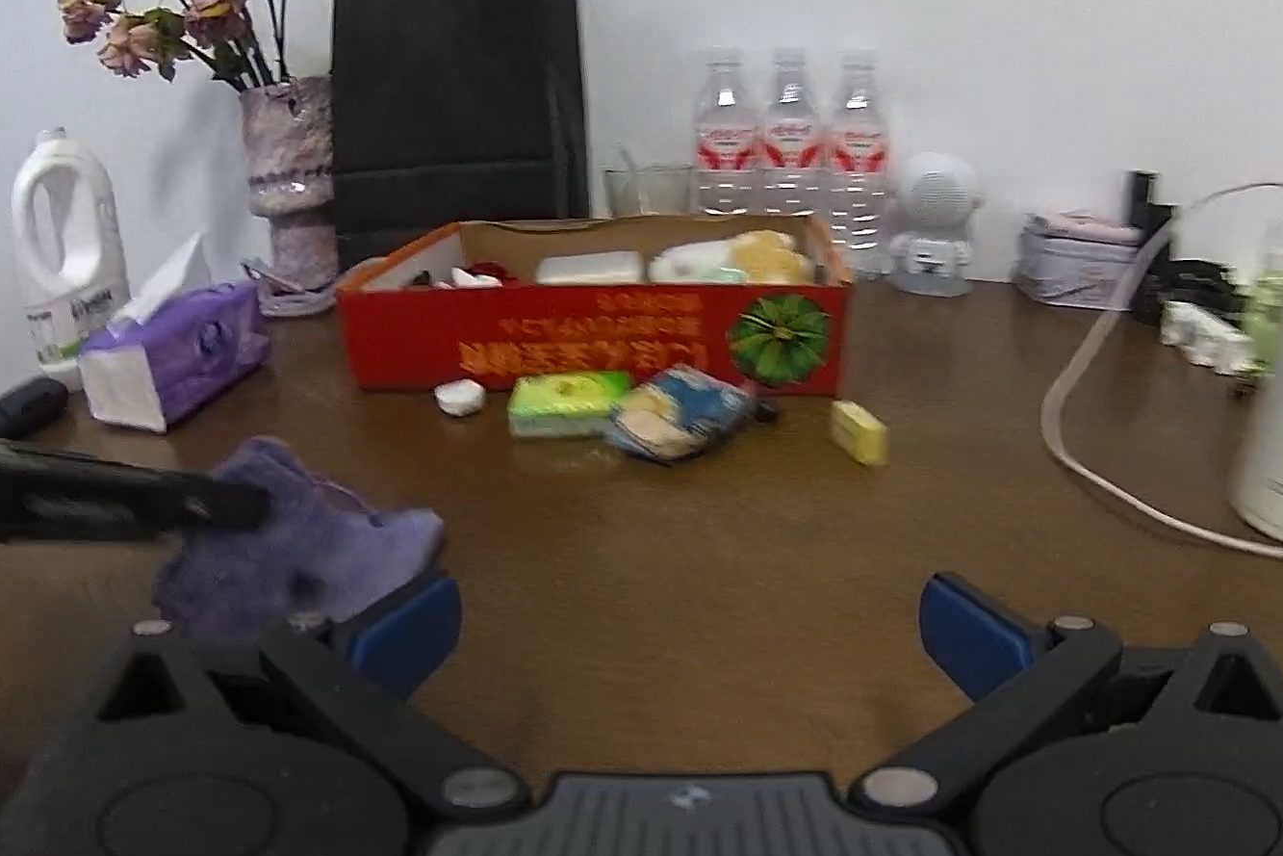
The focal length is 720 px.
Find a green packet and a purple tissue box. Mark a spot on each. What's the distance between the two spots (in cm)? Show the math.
Green packet: at (548, 406), depth ≈ 37.5 cm
Purple tissue box: at (152, 372), depth ≈ 37.2 cm
Difference in the image plane ≈ 28.1 cm
Depth difference = 37.5 − 37.2 = 0.3 cm
Straight-line distance = √(difference in the image plane² + depth difference²) = √(28.1² + 0.3²) = 28.1 cm
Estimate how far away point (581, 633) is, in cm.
24.7
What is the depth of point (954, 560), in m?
0.280
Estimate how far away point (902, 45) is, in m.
0.602
